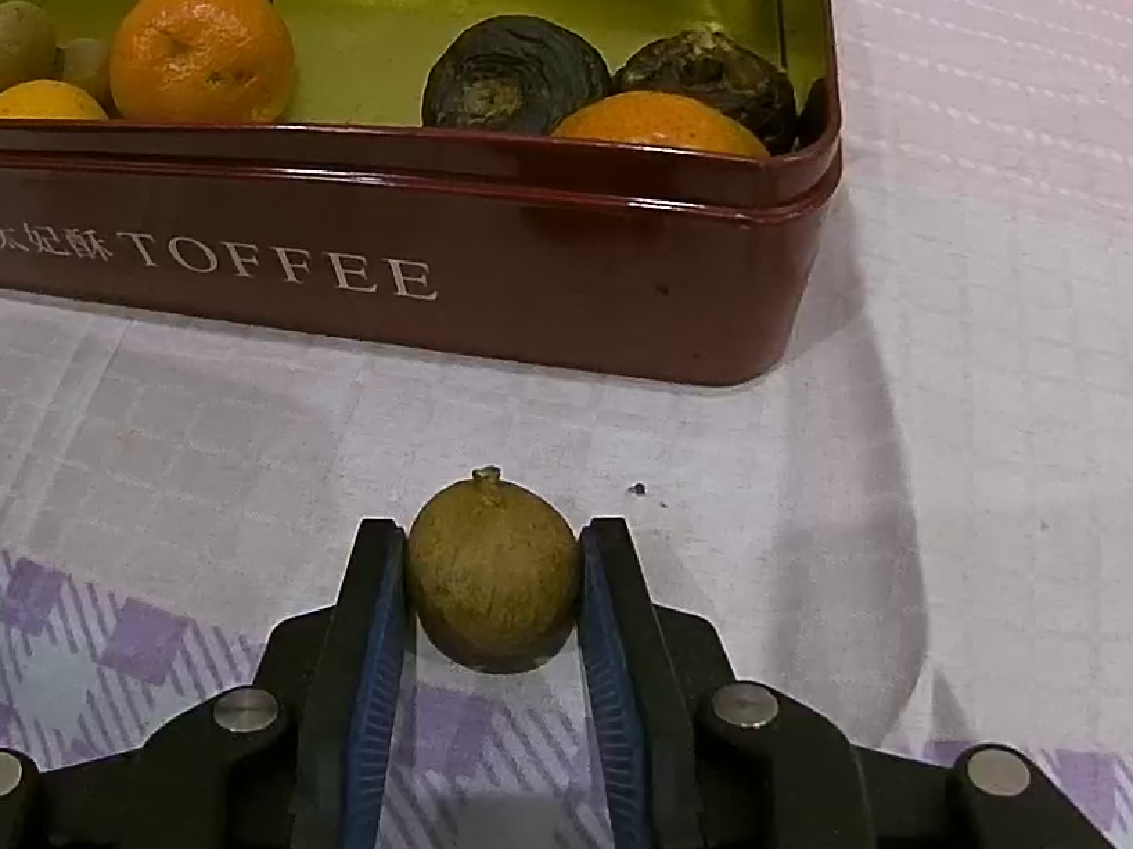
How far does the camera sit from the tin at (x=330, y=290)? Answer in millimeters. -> 145 millimeters
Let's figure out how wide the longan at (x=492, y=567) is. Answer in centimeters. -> 2.8 centimeters
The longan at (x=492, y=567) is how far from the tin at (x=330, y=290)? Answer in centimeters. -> 5.9 centimeters
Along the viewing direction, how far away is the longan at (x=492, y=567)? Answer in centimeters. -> 10.8 centimeters
